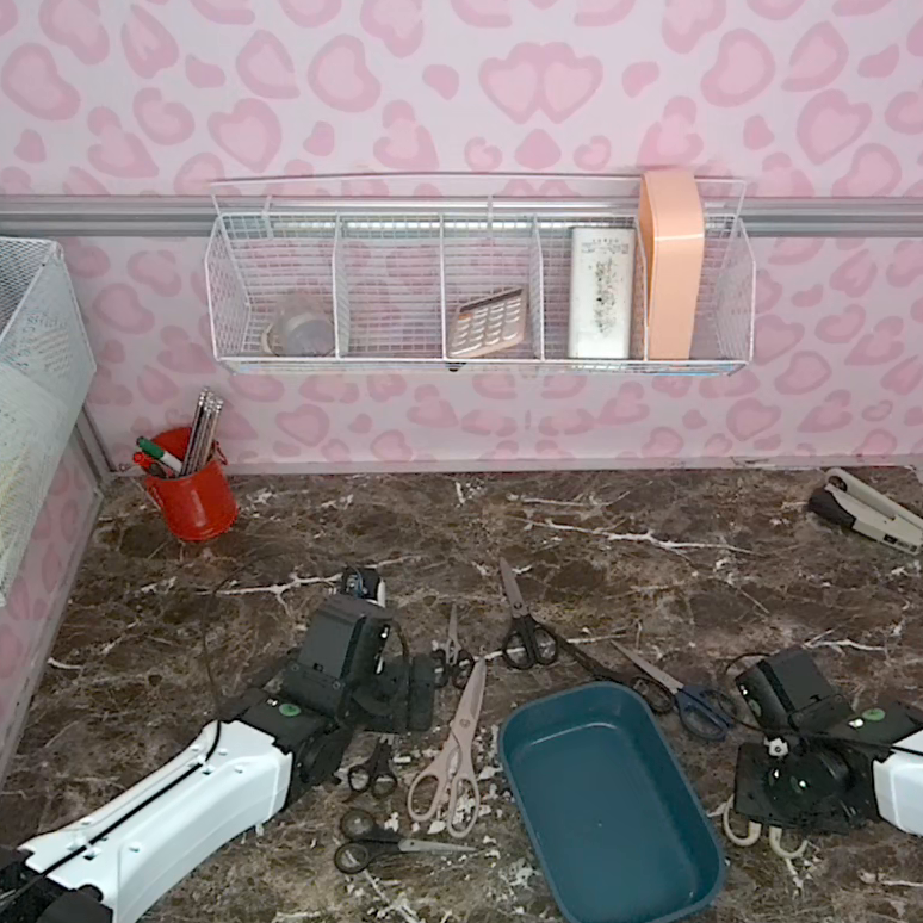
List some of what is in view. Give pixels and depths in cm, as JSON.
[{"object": "black scissors lying sideways", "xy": [353, 854], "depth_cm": 89.1}, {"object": "large black handled scissors", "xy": [528, 643], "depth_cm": 104.7}, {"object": "clear tape roll", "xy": [295, 332], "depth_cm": 94.7}, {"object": "white patterned card", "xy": [601, 264], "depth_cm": 93.5}, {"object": "white black stapler", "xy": [871, 512], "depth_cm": 115.0}, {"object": "small brown calculator", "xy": [496, 320], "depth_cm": 96.3}]
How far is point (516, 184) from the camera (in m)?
0.970
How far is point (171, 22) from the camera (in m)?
0.847
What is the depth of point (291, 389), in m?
1.180
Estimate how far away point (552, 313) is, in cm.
93.1
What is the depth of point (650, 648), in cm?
105.0
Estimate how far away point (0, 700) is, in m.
1.043
